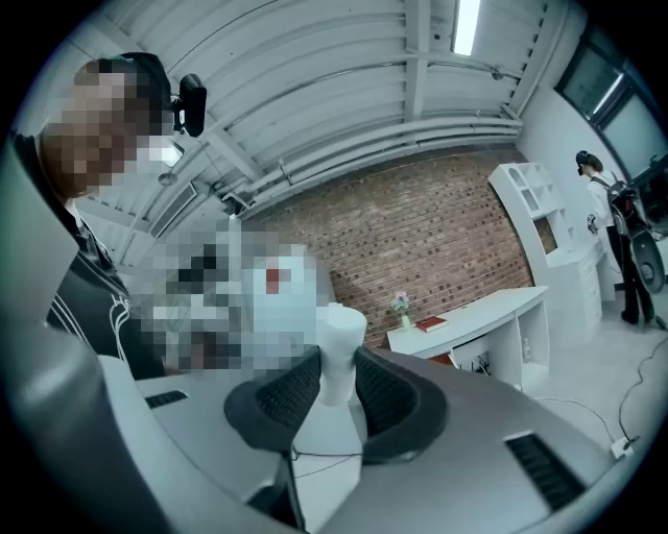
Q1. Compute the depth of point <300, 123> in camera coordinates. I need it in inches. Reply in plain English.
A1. The depth of point <300, 123> is 55 in.

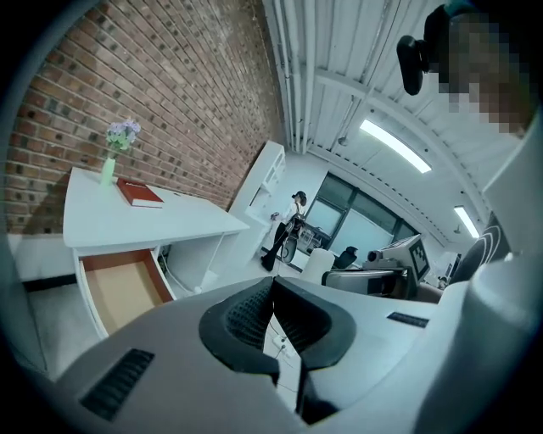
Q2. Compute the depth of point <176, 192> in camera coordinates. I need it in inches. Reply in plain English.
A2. The depth of point <176, 192> is 39 in.

